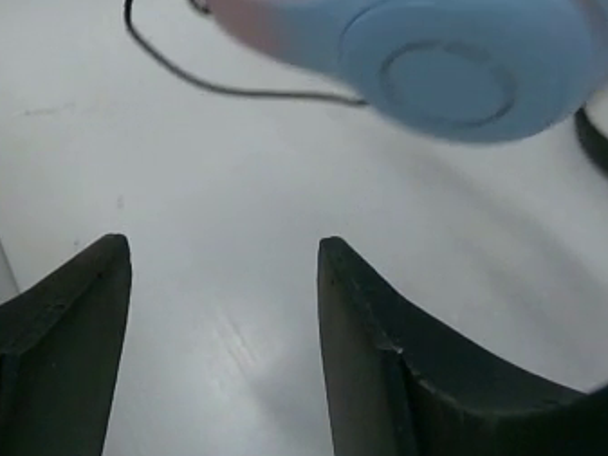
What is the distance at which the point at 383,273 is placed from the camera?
0.429 meters

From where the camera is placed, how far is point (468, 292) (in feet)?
1.365

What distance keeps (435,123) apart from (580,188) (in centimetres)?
28.7

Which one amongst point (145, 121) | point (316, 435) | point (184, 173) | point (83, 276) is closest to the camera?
point (83, 276)

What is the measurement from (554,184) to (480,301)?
0.098 m

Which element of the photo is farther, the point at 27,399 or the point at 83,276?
the point at 83,276

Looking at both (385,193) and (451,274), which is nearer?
(451,274)

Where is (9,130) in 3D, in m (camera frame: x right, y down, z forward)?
(-0.230, -0.075, 0.532)

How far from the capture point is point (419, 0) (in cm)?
16.3

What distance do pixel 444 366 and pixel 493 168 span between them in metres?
0.401

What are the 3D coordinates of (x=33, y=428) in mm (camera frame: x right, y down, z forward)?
(-32, 24, 84)

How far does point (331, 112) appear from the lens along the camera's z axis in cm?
50.9

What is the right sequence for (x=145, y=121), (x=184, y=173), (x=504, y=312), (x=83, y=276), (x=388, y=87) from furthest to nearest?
(x=145, y=121), (x=184, y=173), (x=504, y=312), (x=388, y=87), (x=83, y=276)

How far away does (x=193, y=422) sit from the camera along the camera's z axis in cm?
38.7

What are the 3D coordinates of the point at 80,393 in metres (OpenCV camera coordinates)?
(-0.034, 0.025, 0.107)

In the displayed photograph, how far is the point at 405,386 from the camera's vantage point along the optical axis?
76 mm

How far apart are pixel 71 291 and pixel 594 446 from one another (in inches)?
3.26

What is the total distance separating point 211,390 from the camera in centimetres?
39.6

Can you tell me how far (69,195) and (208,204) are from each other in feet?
0.337

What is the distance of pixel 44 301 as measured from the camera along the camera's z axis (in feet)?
0.331

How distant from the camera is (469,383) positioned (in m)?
0.077

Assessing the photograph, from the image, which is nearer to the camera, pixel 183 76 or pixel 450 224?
pixel 450 224

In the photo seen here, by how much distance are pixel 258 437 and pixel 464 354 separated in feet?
1.011
